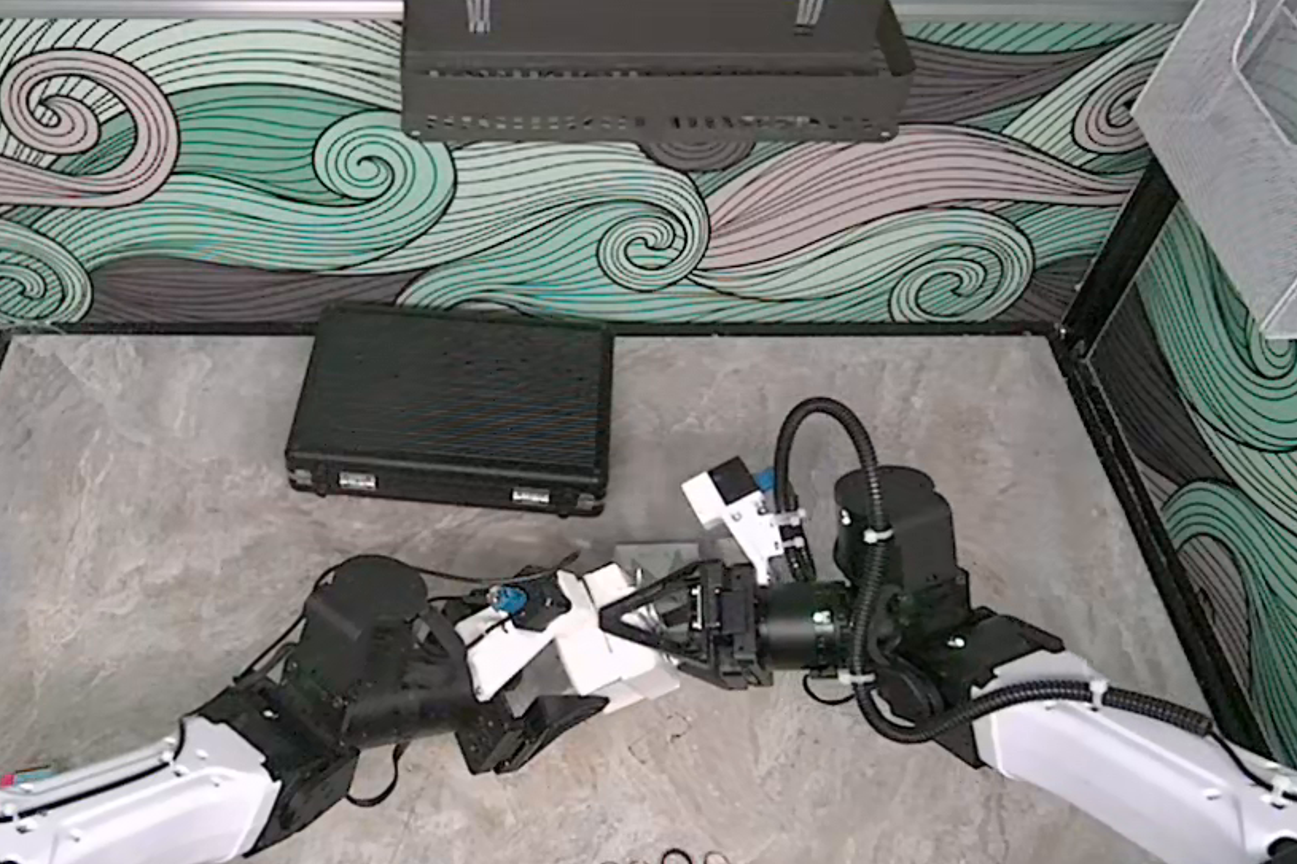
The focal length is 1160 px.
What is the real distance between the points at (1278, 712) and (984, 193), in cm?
54.2
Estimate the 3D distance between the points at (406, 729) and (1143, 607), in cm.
70.2
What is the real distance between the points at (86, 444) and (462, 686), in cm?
57.1
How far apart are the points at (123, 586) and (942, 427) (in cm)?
80.7
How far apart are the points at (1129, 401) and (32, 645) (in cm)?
110.1
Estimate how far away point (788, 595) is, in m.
0.738
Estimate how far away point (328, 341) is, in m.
1.168
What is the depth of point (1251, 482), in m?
1.018
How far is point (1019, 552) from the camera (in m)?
1.053
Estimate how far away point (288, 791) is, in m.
0.620
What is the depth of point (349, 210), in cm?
116.7
